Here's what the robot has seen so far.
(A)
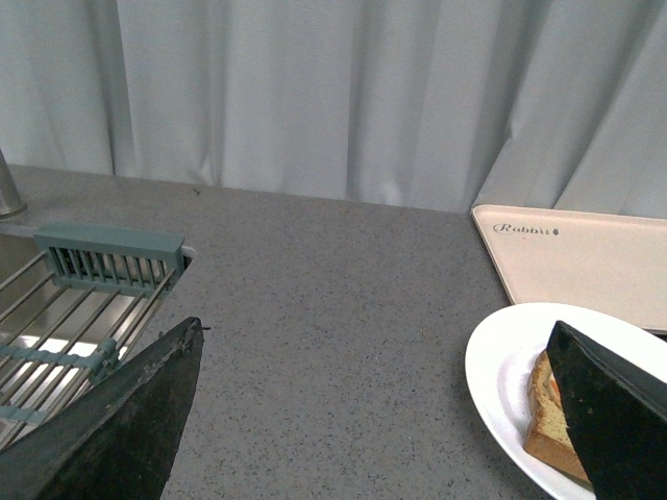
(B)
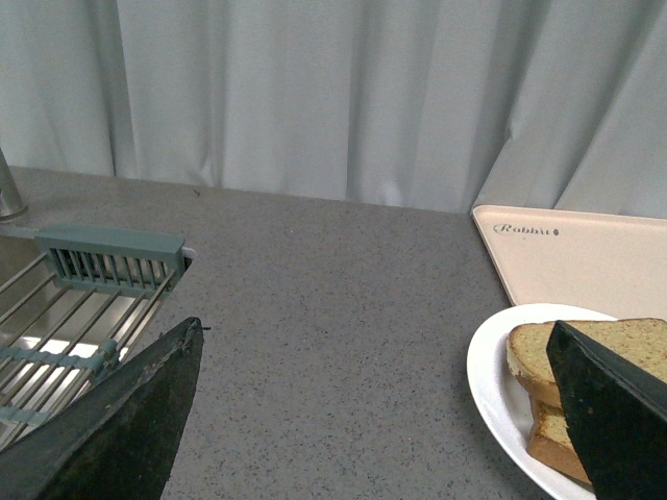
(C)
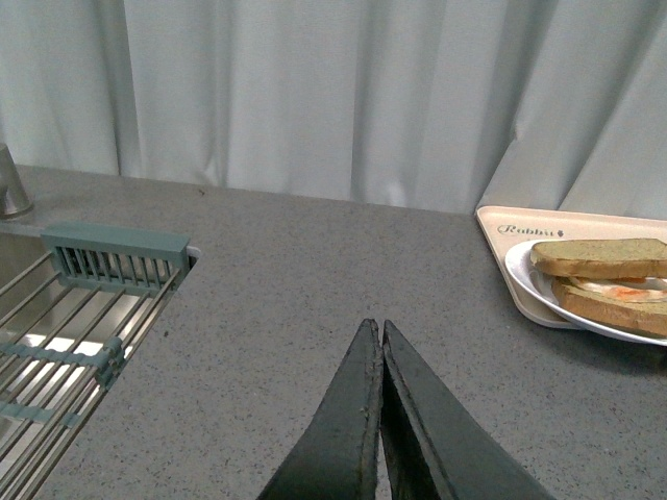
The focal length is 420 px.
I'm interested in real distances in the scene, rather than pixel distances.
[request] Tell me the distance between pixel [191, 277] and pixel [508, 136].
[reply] 481 mm
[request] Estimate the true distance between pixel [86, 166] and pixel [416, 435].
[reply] 815 mm
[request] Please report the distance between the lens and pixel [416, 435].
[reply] 66 mm
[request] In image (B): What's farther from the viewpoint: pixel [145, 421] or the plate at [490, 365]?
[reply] the plate at [490, 365]
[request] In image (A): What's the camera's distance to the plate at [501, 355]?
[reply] 385 mm
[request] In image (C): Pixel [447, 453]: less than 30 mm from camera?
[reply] nope
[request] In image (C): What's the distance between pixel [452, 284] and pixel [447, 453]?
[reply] 471 mm
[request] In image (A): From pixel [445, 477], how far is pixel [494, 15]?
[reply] 523 mm
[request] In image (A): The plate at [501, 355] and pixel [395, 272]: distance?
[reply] 178 mm
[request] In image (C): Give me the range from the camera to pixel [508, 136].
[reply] 603 mm
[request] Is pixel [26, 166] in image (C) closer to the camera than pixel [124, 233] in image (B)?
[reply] nope
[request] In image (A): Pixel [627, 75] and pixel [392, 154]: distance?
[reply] 318 mm
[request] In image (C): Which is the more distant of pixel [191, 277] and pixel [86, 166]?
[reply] pixel [86, 166]
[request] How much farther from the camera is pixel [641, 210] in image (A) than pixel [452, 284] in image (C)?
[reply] 150 mm
